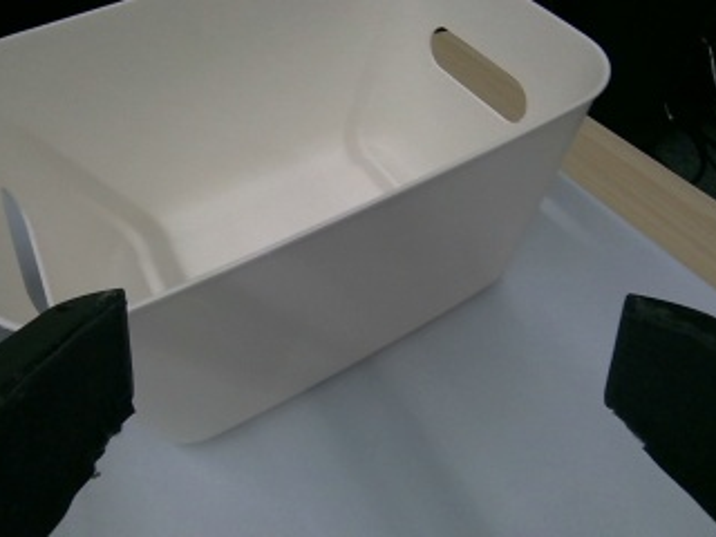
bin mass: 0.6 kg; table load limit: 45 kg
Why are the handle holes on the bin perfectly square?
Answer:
They're rounded slots, not squares.
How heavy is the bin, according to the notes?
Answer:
0.6 kg
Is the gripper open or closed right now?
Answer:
The gripper is open, with its two fingers spread wide apart.
i need the depth for point [455, 287]
[cm]
Answer:
27
Point [701, 110] vs the bin near [327, 303]: is the first one nearer the camera?
Answer:
nope
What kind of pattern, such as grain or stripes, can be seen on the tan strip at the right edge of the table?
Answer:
Grain
How far off is point [334, 464] from whoever took this picture? [cm]
Answer:
25
